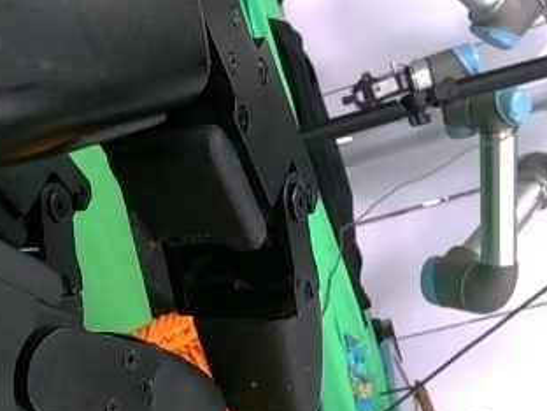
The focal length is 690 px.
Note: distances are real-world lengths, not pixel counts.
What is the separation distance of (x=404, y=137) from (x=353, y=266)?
21.14 inches

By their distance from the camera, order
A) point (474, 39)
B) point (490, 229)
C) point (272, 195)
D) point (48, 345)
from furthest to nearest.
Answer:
point (474, 39), point (490, 229), point (272, 195), point (48, 345)

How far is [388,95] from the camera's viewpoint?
150.6 cm

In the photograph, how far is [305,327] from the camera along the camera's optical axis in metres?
0.141

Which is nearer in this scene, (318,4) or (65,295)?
(65,295)

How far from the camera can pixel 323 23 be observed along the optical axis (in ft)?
6.872

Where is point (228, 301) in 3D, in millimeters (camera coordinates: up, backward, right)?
(-19, -137, -9)

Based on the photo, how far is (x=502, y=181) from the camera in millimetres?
1440

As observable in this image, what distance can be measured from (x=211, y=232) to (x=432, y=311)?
2.065 m

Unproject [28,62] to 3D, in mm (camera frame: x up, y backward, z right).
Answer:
(15, -71, -25)

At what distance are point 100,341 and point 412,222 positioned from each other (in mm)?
1986

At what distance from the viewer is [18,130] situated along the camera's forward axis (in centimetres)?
7.2

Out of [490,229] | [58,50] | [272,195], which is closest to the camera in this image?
[58,50]

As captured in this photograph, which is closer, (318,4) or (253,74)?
(253,74)

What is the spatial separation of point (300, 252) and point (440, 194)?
6.399 feet

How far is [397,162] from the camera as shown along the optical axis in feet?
6.484

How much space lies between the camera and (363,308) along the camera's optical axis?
4.566 feet

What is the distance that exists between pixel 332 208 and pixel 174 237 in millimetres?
1047

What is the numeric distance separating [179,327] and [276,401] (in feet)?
0.508

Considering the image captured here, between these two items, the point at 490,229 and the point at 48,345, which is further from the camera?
the point at 490,229

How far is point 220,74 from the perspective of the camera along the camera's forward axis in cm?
11.2

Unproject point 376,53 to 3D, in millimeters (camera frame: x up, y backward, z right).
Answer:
(440, -2100, 297)

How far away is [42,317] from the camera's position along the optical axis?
10.4 centimetres
